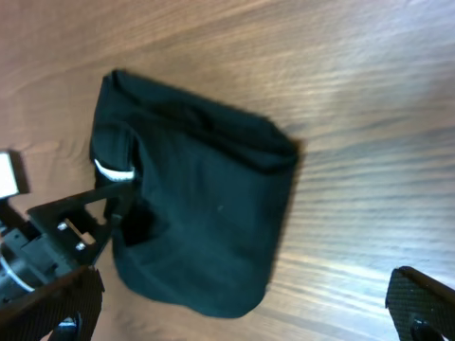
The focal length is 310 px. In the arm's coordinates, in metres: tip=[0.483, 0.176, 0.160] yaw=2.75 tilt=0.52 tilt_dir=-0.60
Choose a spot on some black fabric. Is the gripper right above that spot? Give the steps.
Black fabric: pixel (212, 156)
Spot straight below the gripper: (354, 155)
Offset right in the image ≈ -0.121 m
Offset up in the image ≈ -0.015 m
Image right, in the arm's axes = (cos(yaw), sin(yaw)) = (cos(2.75), sin(2.75)) = (-0.924, 0.382)
Image up, in the arm's axes = (-sin(yaw), cos(yaw)) = (-0.382, -0.924)
Move = offset right * image right + offset up * image up = -0.121 * (-0.924, 0.382) + (-0.015) * (-0.382, -0.924) = (0.118, -0.032) m
Target = tip + move = (0.483, 0.176) + (0.118, -0.032) = (0.601, 0.144) m
Length of the move = sqrt(0.118^2 + (-0.032)^2) = 0.122 m
Lined up (within 0.02 m)? 0.122 >= 0.02, so no
